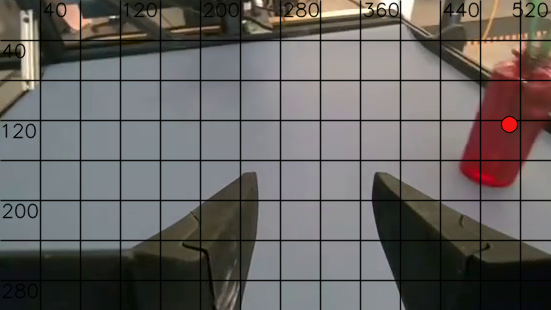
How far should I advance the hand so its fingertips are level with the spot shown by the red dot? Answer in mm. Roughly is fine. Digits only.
166
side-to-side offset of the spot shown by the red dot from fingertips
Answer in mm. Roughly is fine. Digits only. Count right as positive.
184
